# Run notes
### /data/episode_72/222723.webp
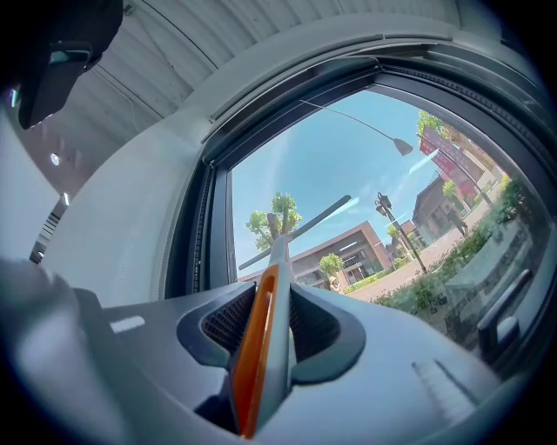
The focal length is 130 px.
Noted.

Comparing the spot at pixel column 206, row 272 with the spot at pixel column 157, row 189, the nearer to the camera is the spot at pixel column 206, row 272.
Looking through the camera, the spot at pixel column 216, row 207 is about 0.368 meters away.
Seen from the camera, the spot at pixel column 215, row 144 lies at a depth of 0.458 meters.
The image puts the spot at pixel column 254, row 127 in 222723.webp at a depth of 0.405 meters.
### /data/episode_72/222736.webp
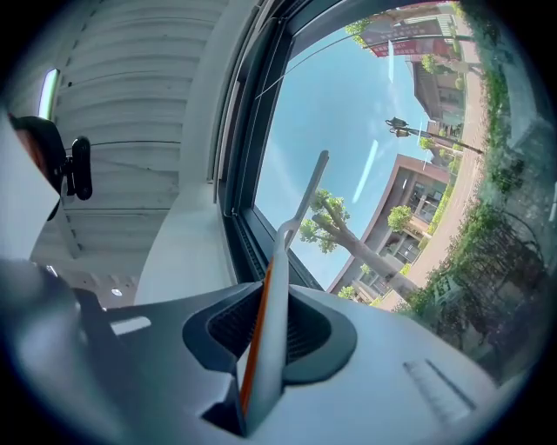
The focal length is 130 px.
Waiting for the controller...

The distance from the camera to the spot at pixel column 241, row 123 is 0.367 meters.
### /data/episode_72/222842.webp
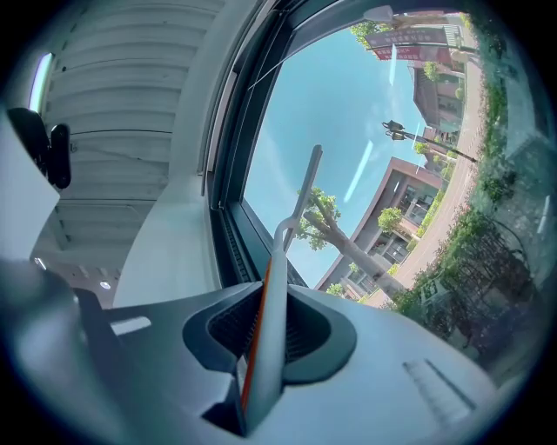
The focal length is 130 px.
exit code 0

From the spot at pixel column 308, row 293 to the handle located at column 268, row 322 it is 0.032 meters.
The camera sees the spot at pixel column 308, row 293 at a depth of 0.079 meters.
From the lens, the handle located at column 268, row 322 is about 0.069 meters away.
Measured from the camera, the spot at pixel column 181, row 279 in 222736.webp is 0.265 meters away.
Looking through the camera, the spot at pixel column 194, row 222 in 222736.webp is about 0.485 meters away.
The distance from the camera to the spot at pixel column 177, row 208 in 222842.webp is 0.498 meters.
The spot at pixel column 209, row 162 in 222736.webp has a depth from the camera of 0.984 meters.
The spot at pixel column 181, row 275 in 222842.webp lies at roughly 0.262 meters from the camera.
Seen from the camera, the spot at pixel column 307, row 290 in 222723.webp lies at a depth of 0.079 meters.
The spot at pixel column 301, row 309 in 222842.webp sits 0.072 meters from the camera.
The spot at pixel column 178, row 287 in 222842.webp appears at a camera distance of 0.235 meters.
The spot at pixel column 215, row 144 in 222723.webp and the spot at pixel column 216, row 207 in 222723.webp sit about 0.287 meters from each other.
